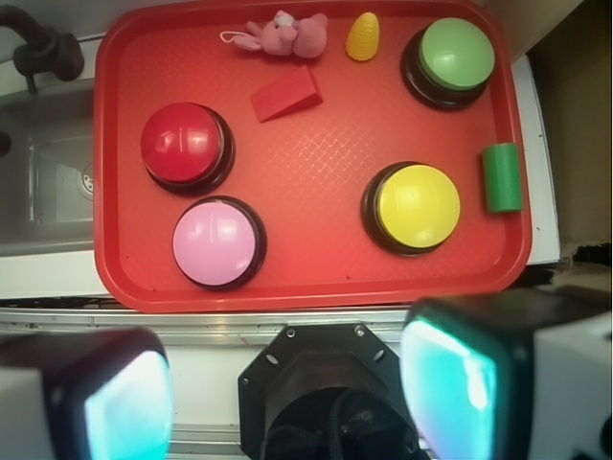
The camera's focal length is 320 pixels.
**the depth at the point at [276, 39]? A rough figure will do.**
29 centimetres.

**What distance separates the point at [188, 302] from the camera? A rough figure will do.**
29 centimetres.

**Work out how far the point at [502, 17] is from the camera's viewpoint. A rough figure will do.**
28 centimetres.

**Can you tell how far the point at [391, 175] is from the camera? A rough figure will do.**
27 centimetres.

**how far away is the point at [91, 238] from the camera in this shot
A rough figure will do.**
30 centimetres.

**For this image, determine the depth of the point at [323, 219]. A rough figure will do.**
30 centimetres.

**Measure the point at [91, 238] to the point at [276, 39], straight line. A rough figure will do.**
26 centimetres.

